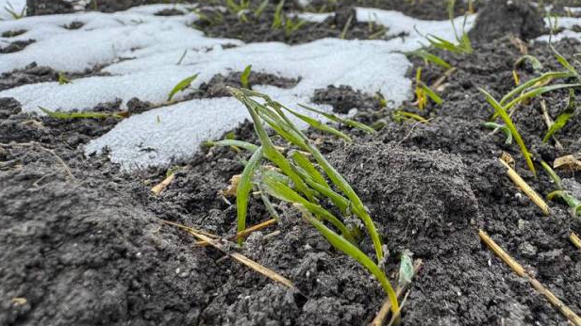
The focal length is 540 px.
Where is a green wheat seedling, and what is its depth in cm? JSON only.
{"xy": [309, 183], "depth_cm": 24.1}
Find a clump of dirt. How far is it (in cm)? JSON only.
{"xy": [46, 278], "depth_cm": 19.3}
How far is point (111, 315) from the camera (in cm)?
19.3
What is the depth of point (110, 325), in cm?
19.2
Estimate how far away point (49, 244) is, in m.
0.200
